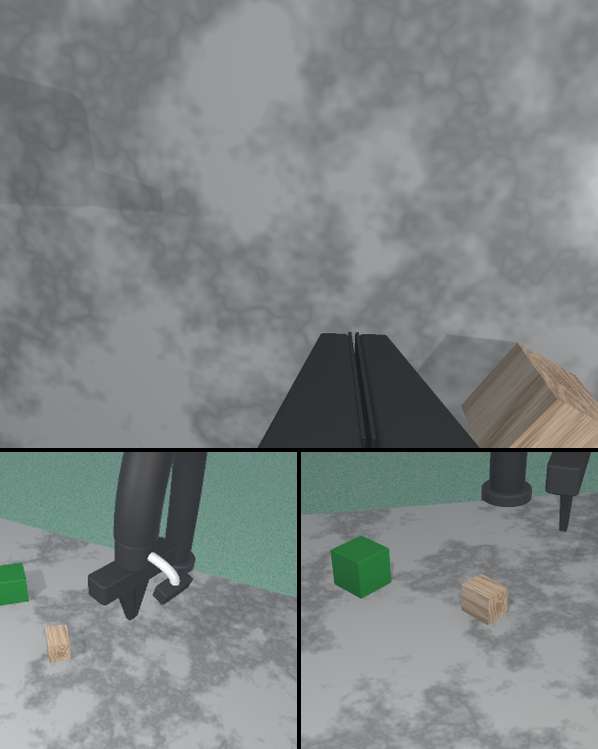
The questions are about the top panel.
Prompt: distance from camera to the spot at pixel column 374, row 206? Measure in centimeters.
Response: 18.8 centimeters

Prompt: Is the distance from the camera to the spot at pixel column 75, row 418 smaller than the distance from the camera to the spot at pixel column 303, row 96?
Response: No

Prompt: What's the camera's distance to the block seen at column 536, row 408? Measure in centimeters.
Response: 17.0 centimeters

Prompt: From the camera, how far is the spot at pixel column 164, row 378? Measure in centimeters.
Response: 23.1 centimeters

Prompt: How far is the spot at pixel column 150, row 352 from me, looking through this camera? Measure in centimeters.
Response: 22.7 centimeters

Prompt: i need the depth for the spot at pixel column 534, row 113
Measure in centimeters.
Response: 16.8 centimeters

